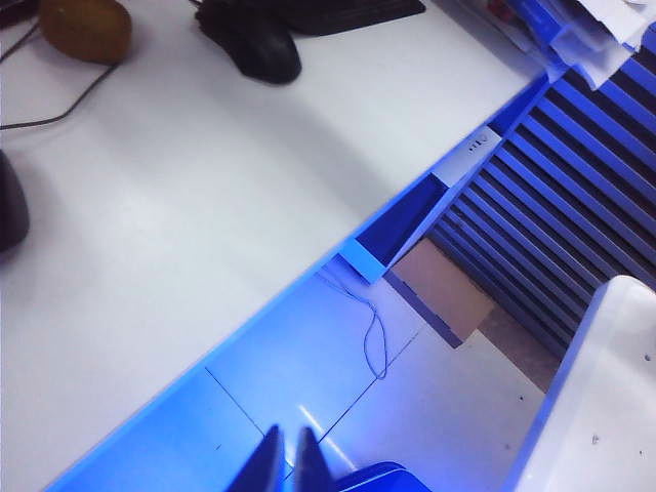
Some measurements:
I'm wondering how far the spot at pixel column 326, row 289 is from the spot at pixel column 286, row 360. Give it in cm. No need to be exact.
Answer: 22 cm
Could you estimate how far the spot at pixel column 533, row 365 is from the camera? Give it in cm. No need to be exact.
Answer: 128 cm
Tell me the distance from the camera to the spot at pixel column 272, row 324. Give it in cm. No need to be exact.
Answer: 113 cm
